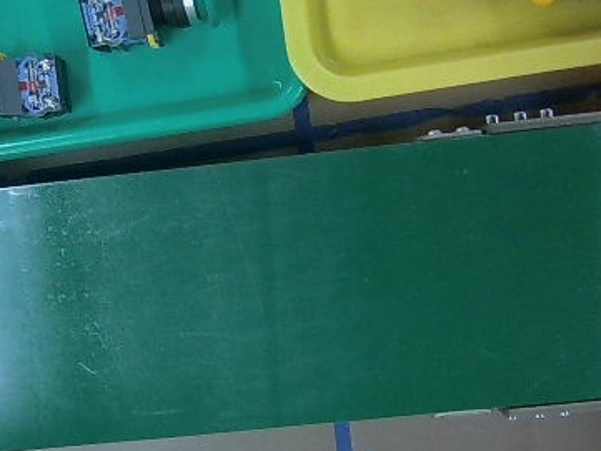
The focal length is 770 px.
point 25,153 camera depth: 461 millimeters
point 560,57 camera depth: 473 millimeters
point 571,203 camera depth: 431 millimeters
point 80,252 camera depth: 416 millimeters
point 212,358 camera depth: 422 millimeters
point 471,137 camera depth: 426 millimeters
